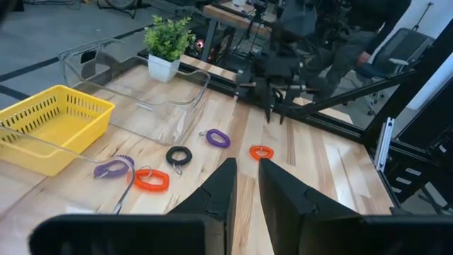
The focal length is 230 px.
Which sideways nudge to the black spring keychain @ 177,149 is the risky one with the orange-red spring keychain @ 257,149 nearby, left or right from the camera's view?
right

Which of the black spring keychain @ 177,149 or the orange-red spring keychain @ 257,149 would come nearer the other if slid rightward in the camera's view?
the black spring keychain

